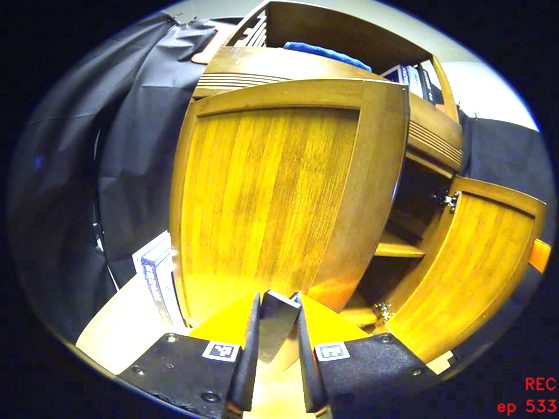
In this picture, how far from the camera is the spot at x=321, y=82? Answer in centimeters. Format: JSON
{"estimate_cm": 10.6}

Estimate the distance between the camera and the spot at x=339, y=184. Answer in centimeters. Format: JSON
{"estimate_cm": 11.9}

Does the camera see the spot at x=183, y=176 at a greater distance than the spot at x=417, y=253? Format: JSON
{"estimate": false}

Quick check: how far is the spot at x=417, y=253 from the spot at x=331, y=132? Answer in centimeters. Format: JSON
{"estimate_cm": 37.9}

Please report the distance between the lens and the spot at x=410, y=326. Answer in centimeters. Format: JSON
{"estimate_cm": 28.4}

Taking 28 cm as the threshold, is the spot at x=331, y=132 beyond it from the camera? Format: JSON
{"estimate": false}

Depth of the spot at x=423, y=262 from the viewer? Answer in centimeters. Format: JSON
{"estimate_cm": 31.5}

